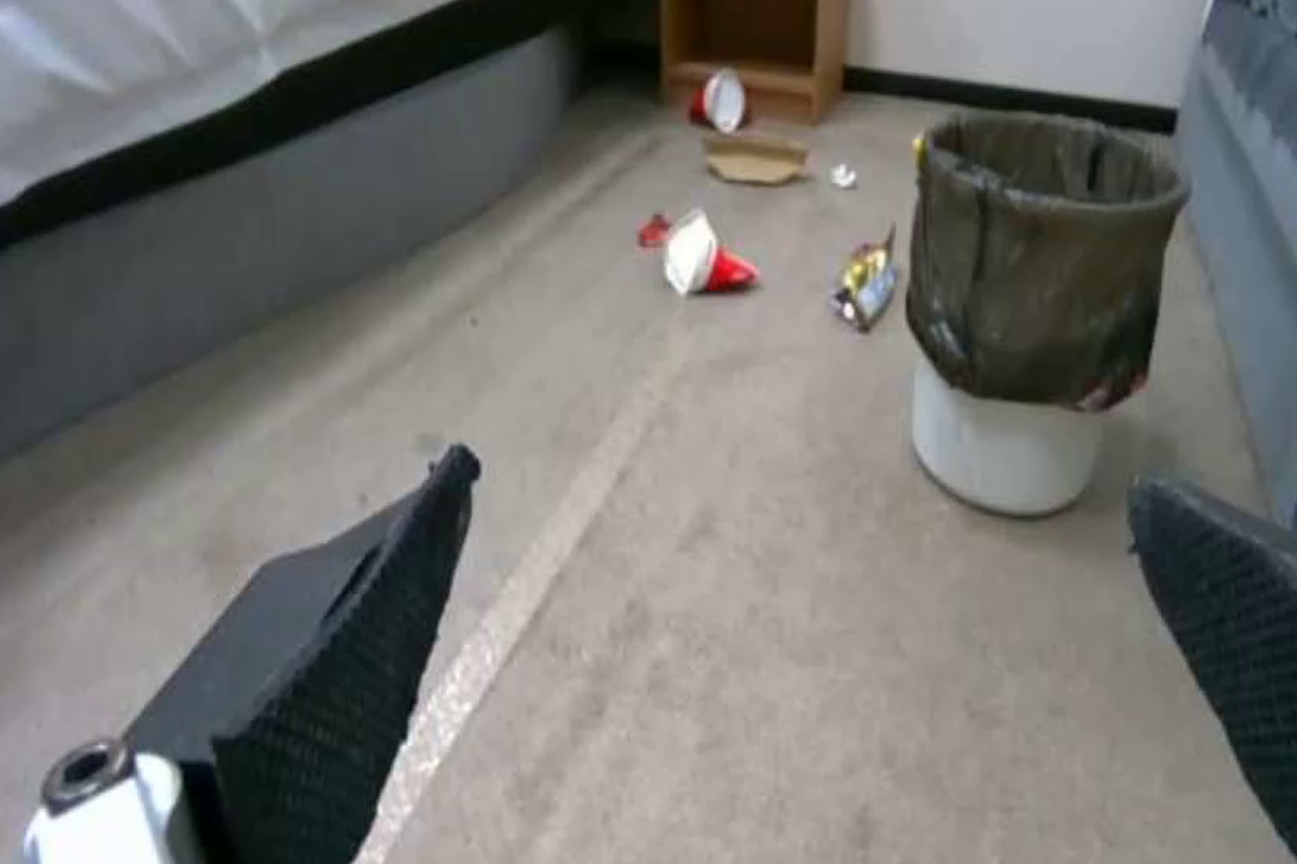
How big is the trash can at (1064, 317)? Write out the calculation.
Physical size ≈ 23.9 cm
Edges: (907, 302), (1156, 326)
Size in pixels = √((1156 - 907)² + (326 - 302)²) = 250 px
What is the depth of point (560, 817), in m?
0.563
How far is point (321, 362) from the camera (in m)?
0.999
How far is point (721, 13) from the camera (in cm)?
196.9
